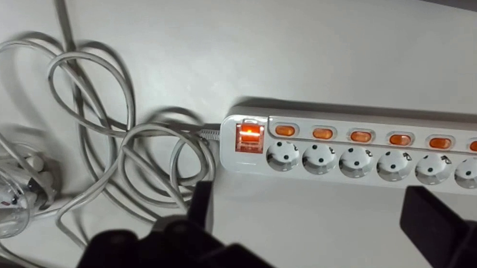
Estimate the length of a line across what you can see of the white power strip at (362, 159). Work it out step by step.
Physical size ~ 8.0 cm
Edges: (361, 184), (366, 116)
Size in the image = sqrt((366 - 361)**2 + (184 - 116)**2) = 68 px
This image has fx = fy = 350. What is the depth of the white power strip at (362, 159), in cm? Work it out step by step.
Depth = focal length * physical size / size in the image = 350 * 8.0 / 68 = 41.2 cm
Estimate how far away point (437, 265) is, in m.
0.135
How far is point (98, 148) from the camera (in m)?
0.483
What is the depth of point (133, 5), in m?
0.402
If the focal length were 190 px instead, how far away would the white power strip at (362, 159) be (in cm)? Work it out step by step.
Depth = focal length * physical size / size in the image = 190 * 8.0 / 68 = 22.4 cm
